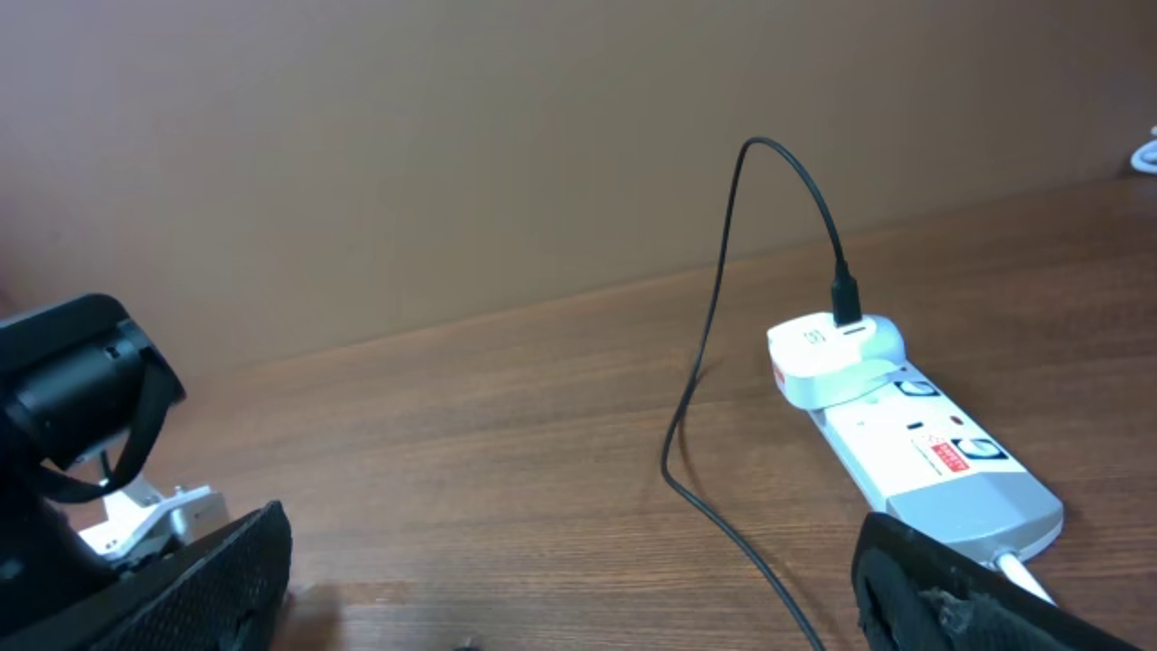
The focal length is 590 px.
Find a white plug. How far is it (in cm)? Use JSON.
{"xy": [834, 360], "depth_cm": 31.7}
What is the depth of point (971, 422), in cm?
29.3
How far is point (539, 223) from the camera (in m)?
0.628
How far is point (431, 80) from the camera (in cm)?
57.5
